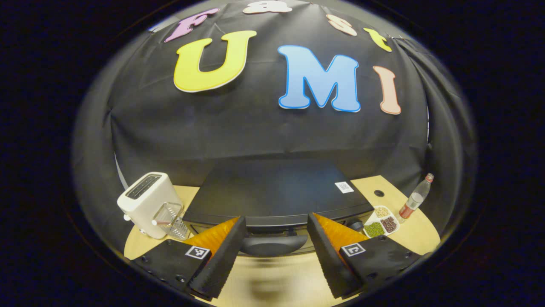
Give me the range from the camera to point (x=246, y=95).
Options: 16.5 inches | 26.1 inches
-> 16.5 inches
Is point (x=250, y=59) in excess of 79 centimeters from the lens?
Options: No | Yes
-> No
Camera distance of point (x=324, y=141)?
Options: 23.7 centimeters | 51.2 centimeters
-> 51.2 centimeters
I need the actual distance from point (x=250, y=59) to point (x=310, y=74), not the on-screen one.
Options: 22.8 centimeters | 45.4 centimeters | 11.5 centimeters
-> 22.8 centimeters
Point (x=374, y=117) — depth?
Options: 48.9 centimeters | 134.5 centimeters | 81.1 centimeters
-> 48.9 centimeters
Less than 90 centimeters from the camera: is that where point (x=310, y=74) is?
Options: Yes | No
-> Yes
